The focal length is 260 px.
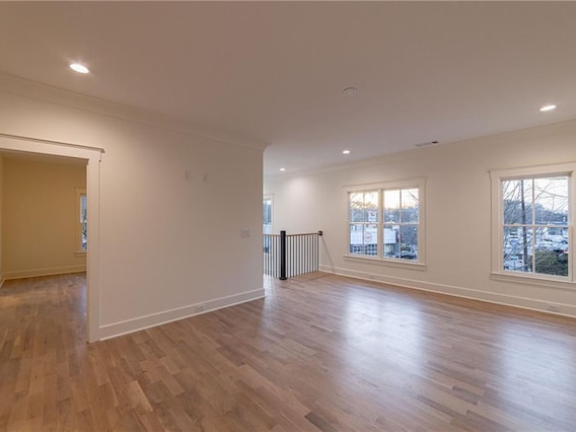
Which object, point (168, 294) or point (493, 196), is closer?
point (168, 294)

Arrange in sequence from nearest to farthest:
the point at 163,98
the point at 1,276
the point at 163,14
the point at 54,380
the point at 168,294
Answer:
the point at 163,14 → the point at 54,380 → the point at 163,98 → the point at 168,294 → the point at 1,276

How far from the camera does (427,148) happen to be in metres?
5.21

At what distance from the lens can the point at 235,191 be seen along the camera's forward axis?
444 cm

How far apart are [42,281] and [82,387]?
5216 millimetres

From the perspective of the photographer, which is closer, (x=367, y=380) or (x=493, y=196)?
(x=367, y=380)

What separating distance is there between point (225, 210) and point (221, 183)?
1.47ft

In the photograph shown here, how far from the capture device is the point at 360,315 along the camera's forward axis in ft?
12.6

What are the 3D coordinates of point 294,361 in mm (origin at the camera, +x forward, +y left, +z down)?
(2632, -64, 1448)

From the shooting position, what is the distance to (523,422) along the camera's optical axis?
1.84 metres

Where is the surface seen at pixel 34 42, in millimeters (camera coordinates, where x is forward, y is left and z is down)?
(2032, 1963, -1349)

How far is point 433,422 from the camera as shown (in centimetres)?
183

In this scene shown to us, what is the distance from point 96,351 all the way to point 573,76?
5.61 m

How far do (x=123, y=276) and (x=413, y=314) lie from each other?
157 inches

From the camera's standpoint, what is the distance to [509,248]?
4429 mm

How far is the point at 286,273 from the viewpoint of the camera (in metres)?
6.48

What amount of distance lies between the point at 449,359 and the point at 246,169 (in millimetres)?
3776

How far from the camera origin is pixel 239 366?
8.33 ft

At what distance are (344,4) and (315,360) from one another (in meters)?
2.96

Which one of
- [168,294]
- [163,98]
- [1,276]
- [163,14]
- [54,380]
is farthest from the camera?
[1,276]

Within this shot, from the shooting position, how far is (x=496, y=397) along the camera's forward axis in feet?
6.88

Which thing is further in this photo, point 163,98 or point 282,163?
point 282,163

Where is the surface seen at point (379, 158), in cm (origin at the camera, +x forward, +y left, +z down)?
(590, -204, -128)
